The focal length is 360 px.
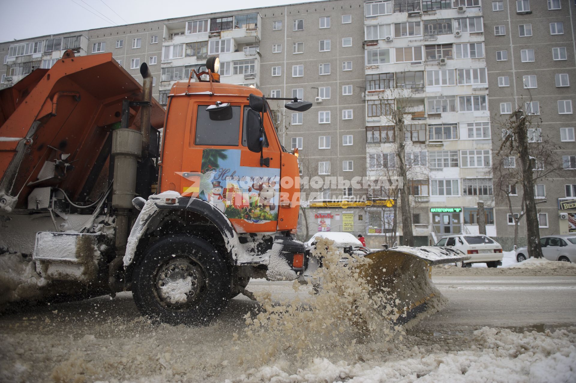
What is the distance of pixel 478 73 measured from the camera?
34.9 meters

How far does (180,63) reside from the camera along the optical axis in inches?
1571

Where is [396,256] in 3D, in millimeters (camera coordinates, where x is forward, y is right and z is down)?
(4336, 1325, 789)

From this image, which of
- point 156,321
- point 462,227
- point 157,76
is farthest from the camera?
point 157,76

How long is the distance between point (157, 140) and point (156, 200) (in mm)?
1504

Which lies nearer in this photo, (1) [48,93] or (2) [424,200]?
(1) [48,93]

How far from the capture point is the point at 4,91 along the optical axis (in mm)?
4719

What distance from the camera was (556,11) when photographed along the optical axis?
125 feet

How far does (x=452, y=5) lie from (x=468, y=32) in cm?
365

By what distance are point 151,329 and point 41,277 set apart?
1.62 metres

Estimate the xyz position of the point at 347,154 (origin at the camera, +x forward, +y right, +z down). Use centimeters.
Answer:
(3897, 649, -407)

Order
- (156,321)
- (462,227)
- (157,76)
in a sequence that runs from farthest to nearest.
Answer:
(157,76) → (462,227) → (156,321)

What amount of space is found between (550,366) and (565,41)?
157 ft

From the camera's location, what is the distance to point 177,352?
11.0 feet

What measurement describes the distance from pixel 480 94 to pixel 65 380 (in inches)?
1554

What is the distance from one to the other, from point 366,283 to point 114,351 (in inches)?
106

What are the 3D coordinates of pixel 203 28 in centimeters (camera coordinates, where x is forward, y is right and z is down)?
(4069, -965, -1858)

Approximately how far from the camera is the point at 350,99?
3928 cm

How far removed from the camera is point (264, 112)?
4.59 metres

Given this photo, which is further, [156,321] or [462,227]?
[462,227]

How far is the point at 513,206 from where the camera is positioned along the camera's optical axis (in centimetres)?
3616

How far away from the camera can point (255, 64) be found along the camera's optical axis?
39000mm

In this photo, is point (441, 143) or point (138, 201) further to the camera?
point (441, 143)
